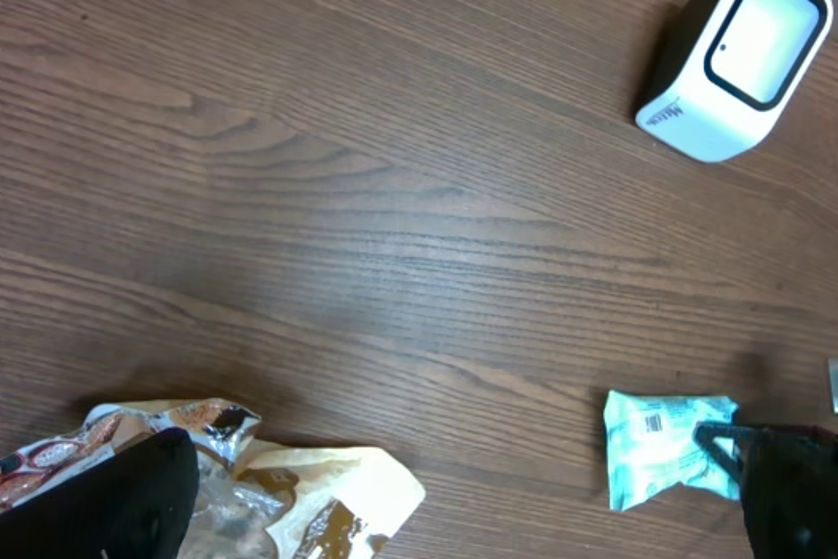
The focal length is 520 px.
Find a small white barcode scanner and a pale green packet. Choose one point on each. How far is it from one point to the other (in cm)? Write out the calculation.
Small white barcode scanner: at (746, 35), depth ~ 36.3 cm
Pale green packet: at (658, 459), depth ~ 39.9 cm
Difference across the image ~ 31.5 cm
Depth difference = 39.9 - 36.3 = 3.6 cm
Total distance = sqrt(difference across the image**2 + depth difference**2) = sqrt(31.5**2 + 3.6**2) = 31.7 cm
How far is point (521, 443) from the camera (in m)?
0.391
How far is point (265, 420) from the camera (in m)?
0.338
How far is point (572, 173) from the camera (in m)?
0.406
